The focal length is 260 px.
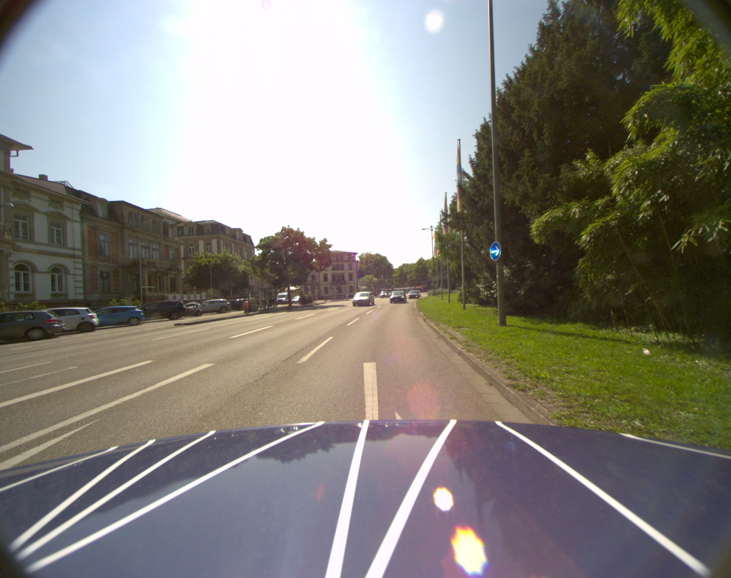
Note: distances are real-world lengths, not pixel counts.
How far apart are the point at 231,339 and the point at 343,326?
4643 mm

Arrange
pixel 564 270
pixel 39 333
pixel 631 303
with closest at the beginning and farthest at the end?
pixel 631 303, pixel 564 270, pixel 39 333

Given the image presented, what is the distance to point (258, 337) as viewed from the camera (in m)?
9.57

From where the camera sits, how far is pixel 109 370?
240 inches

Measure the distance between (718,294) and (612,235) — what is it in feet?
5.89

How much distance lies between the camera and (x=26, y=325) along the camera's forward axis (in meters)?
12.3

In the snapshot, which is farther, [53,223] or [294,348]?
[53,223]

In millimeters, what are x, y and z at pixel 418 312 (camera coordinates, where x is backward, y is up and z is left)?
(-17764, -1392, -3575)

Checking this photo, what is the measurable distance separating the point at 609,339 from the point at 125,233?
43.2 m

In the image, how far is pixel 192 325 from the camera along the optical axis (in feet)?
52.4

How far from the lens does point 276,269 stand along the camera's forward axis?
3082cm

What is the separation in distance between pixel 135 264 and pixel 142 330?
871 inches

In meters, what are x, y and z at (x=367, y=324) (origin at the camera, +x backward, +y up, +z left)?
(-12.31, -1.58, -0.02)

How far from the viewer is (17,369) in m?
6.88

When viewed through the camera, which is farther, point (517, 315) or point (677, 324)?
point (517, 315)

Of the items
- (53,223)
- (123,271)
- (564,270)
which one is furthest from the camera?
(123,271)

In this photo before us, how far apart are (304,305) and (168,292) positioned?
60.9 feet

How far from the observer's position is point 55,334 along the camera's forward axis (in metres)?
13.0

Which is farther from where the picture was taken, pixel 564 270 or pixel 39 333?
pixel 39 333

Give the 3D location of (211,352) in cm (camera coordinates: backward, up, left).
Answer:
(-740, -174, 447)

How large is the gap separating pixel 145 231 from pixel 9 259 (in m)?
14.9

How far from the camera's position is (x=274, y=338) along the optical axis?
9407 millimetres

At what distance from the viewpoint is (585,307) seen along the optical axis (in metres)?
8.04
